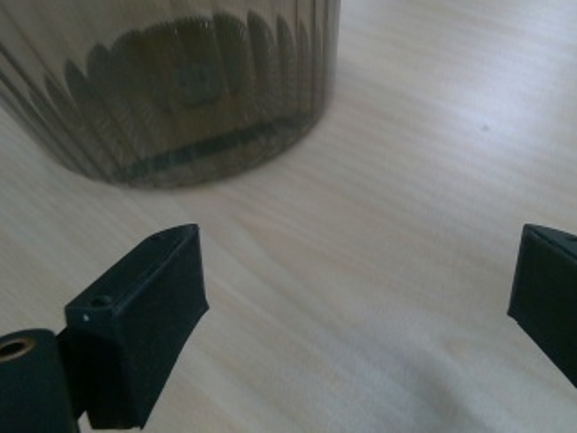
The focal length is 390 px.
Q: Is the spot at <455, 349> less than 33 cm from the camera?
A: yes
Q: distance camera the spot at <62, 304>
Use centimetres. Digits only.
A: 16.3
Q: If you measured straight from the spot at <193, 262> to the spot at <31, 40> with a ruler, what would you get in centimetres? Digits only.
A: 10.4
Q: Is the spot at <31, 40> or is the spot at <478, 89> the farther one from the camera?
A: spot at <478, 89>
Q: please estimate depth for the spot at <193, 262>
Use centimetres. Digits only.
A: 9.2
